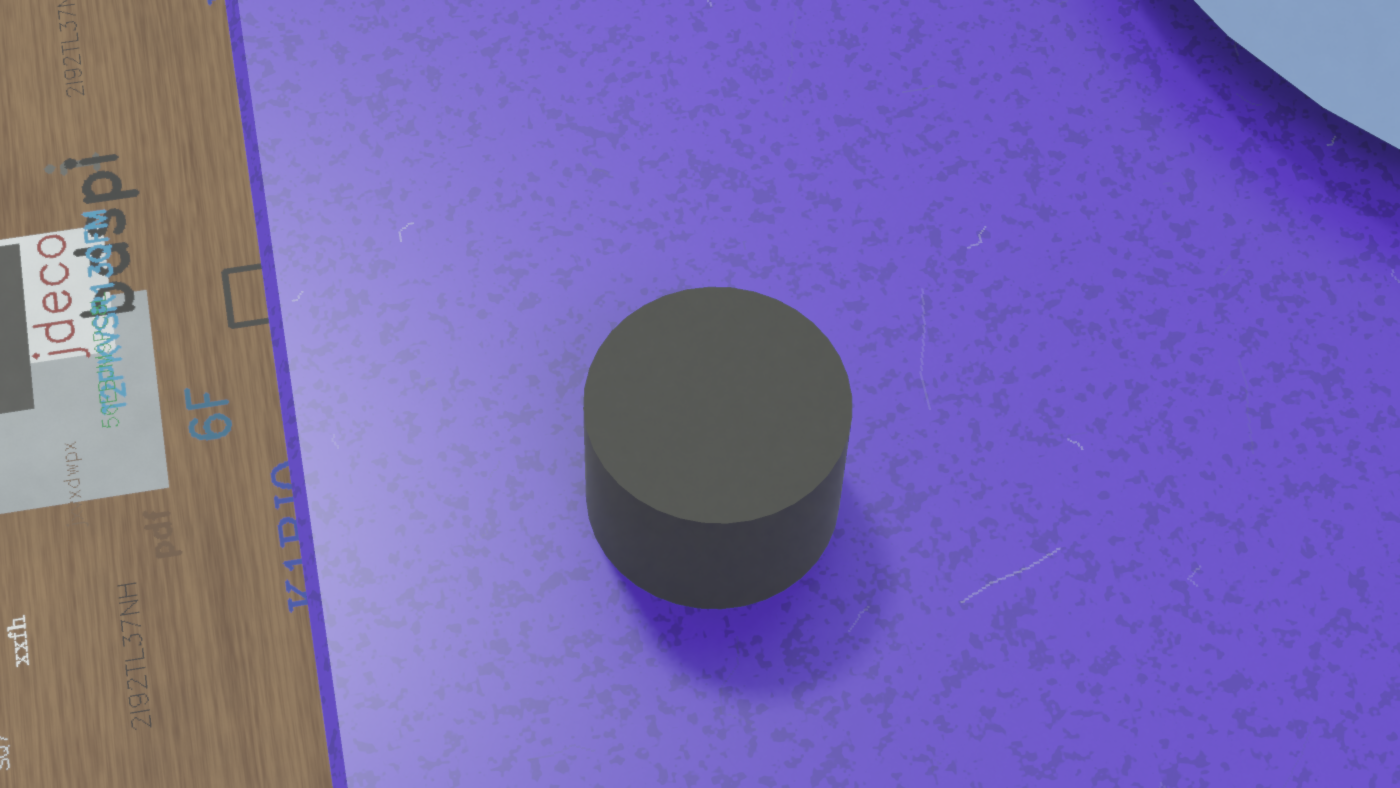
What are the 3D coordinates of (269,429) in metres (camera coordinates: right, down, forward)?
(-0.219, 0.018, 1.471)

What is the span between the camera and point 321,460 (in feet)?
1.318

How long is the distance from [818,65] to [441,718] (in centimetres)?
11.8

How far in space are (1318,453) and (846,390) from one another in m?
0.073

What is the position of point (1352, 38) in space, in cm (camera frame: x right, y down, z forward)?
(9.6, -5.2, 42.5)

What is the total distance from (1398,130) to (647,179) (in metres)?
0.109

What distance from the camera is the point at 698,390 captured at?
37.8 centimetres

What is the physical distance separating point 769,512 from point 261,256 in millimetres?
95

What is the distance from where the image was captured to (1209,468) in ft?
1.326

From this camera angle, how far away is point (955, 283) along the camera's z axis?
1.371 ft

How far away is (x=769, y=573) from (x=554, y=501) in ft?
0.111

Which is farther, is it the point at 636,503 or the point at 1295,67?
the point at 1295,67

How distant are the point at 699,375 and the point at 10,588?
1.104 metres

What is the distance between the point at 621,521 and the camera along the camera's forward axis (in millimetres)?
380

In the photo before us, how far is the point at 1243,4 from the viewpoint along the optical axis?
426 mm

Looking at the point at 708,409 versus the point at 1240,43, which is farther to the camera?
the point at 1240,43

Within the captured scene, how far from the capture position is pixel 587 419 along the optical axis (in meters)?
0.376

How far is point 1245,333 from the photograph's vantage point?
0.415 m

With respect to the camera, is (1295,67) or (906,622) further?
(1295,67)

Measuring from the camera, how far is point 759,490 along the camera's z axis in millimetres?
371

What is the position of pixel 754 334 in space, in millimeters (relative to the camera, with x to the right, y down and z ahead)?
(7, -8, 382)
